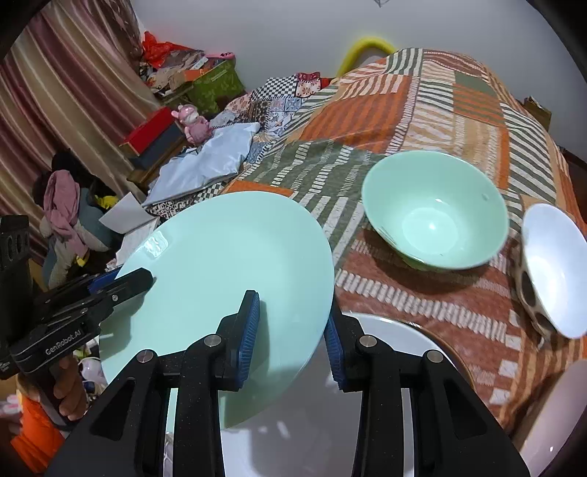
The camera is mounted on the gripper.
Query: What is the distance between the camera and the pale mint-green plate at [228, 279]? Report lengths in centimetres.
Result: 14.4 cm
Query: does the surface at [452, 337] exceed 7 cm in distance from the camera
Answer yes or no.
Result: Yes
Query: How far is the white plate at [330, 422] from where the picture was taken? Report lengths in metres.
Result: 0.126 m
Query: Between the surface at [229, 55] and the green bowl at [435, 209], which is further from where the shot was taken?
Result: The surface at [229, 55]
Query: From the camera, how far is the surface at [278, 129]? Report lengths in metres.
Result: 0.811 m
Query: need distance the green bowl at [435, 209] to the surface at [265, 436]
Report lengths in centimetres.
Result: 26.7 cm
